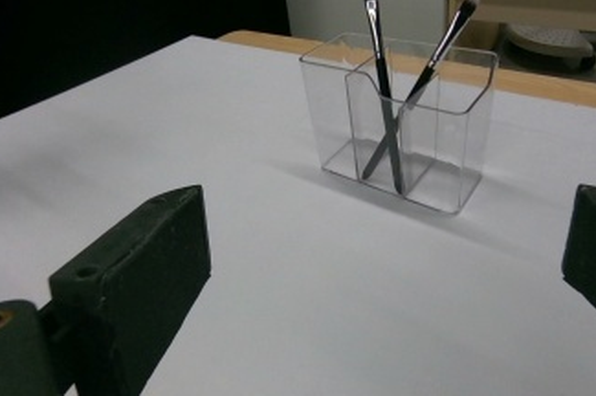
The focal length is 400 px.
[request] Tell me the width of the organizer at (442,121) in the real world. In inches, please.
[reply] 5.1
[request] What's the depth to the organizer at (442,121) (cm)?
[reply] 24.3
